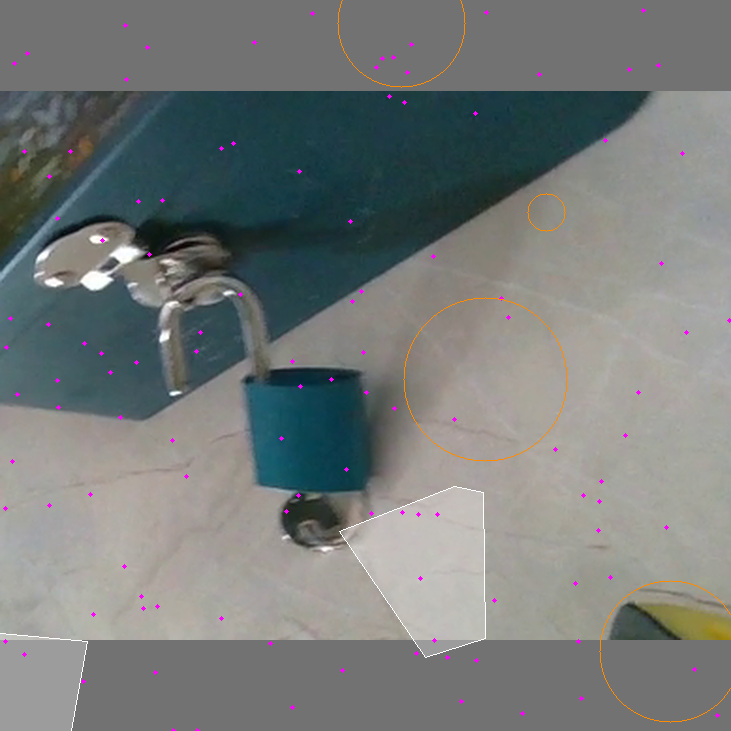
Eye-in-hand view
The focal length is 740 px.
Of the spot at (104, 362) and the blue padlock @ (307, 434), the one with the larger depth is the spot at (104, 362).
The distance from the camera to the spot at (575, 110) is 0.129 metres.
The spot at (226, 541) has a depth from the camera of 0.185 metres.
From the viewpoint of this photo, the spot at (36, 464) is 0.257 metres away.
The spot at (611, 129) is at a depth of 0.136 metres.
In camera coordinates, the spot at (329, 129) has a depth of 0.116 metres.
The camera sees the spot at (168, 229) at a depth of 0.126 metres.
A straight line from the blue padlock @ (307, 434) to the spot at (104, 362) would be 0.058 metres long.
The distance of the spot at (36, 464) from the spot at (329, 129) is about 0.196 metres.
